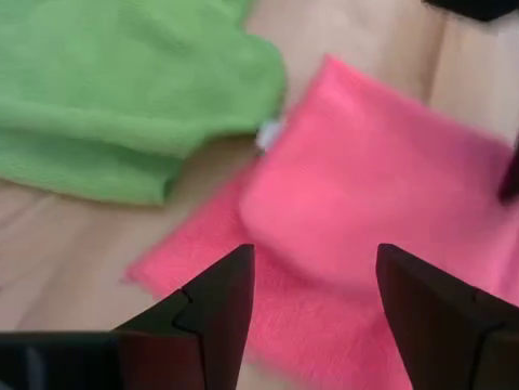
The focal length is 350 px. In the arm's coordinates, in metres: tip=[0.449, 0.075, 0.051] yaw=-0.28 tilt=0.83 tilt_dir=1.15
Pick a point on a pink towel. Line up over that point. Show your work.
Pink towel: pixel (375, 173)
Going straight down, the gripper lands at: (295, 292)
Offset right in the image: about 0.043 m
Offset up in the image: about 0.063 m
Image right, in the arm's axes = (cos(yaw), sin(yaw)) = (cos(-0.28), sin(-0.28)) = (0.961, -0.276)
Image up, in the arm's axes = (-sin(yaw), cos(yaw)) = (0.276, 0.961)
Move = offset right * image right + offset up * image up = 0.043 * (0.961, -0.276) + 0.063 * (0.276, 0.961) = (0.059, 0.049) m
New position = tip + move = (0.449, 0.075) + (0.059, 0.049) = (0.508, 0.124) m
Distance to move = sqrt(0.059^2 + 0.049^2) = 0.077 m
Lined up before moving (within 0.02 m)? 0.077 >= 0.02, so no
